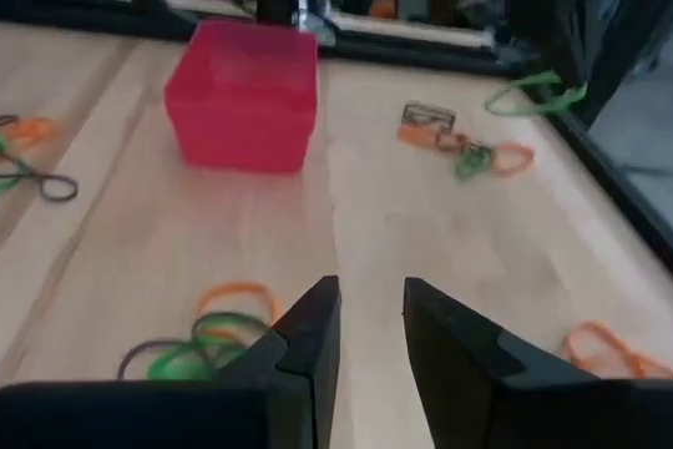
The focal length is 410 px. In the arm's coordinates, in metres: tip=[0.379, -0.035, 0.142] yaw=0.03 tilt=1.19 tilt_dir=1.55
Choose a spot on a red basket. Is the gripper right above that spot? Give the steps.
Red basket: pixel (244, 94)
Spot straight below the gripper: below the image
Gap right in the image ≈ -0.103 m
Gap up in the image ≈ 0.382 m
Image right, in the arm's axes = (cos(yaw), sin(yaw)) = (cos(0.03), sin(0.03)) = (1.000, 0.030)
Image up, in the arm's axes = (-sin(yaw), cos(yaw)) = (-0.030, 1.000)
Move = gap right · image right + gap up · image up = -0.103 · (1.000, 0.030) + 0.382 · (-0.030, 1.000) = (-0.114, 0.379) m
Target = tip + move = (0.379, -0.035) + (-0.114, 0.379) = (0.265, 0.344) m
Length of the move = √((-0.114)² + 0.379²) = 0.396 m
Lined up (within 0.02 m)? 0.396 ≥ 0.02, so no
